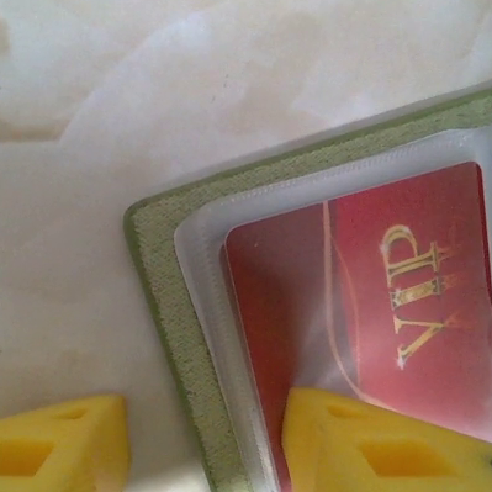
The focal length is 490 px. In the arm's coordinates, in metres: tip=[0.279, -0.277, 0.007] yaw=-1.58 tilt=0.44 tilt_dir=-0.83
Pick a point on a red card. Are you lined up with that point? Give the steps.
Red card: at (361, 289)
Spot straight below the gripper: (201, 403)
Error right in the picture ≈ 0.033 m
Error up in the picture ≈ 0.022 m
Picture right, in the arm's axes = (cos(yaw), sin(yaw)) = (cos(-1.58), sin(-1.58)) = (-0.009, -1.000)
Picture up, in the arm's axes = (-sin(yaw), cos(yaw)) = (1.000, -0.009)
Move = error right × picture right + error up × picture up = 0.033 × (-0.009, -1.000) + 0.022 × (1.000, -0.009) = (0.022, -0.033) m
Goal = tip + move = (0.279, -0.277) + (0.022, -0.033) = (0.301, -0.310) m
Distance to move = √(0.022² + (-0.033)²) = 0.040 m
Lined up (within 0.02 m)? 0.040 ≥ 0.02, so no
